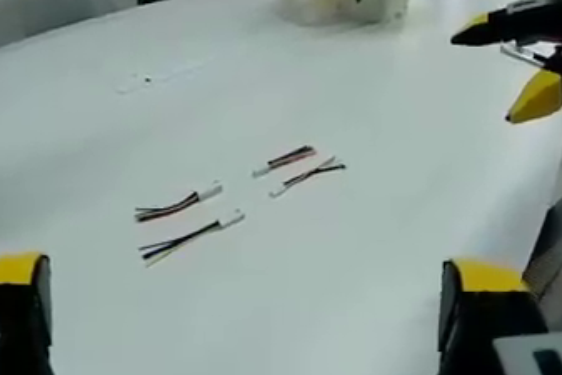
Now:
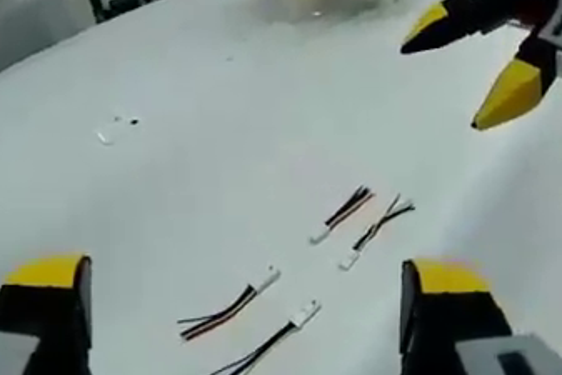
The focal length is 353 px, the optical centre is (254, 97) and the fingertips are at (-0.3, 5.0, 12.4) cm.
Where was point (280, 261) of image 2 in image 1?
[224, 180]
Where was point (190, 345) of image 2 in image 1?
[139, 225]
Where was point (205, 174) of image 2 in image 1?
[191, 121]
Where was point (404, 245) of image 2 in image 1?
[326, 191]
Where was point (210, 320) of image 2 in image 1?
[160, 211]
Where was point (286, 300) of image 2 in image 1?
[219, 207]
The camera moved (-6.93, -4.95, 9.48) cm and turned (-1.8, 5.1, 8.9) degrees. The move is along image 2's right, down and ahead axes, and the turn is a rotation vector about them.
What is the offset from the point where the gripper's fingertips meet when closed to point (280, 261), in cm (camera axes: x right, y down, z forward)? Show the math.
Same point in image 1: (224, 180)
Lens distortion: too large to triangulate
Estimated depth: about 26.4 cm
Right of the camera: about 2.1 cm
Down from the camera: about 13.3 cm
Offset = (right, down, depth) - fingertips = (2.1, 13.3, 26.4) - (-0.3, 5.0, 12.4) = (2.4, 8.3, 14.0) cm
Would the fingertips close on that exact spot? no
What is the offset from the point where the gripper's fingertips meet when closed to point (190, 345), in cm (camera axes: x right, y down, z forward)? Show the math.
Same point in image 1: (139, 225)
Lens distortion: too large to triangulate
Estimated depth: about 20.5 cm
Right of the camera: about -4.6 cm
Down from the camera: about 17.9 cm
Offset = (right, down, depth) - fingertips = (-4.6, 17.9, 20.5) - (-0.3, 5.0, 12.4) = (-4.3, 12.9, 8.1) cm
Would the fingertips close on that exact spot? no
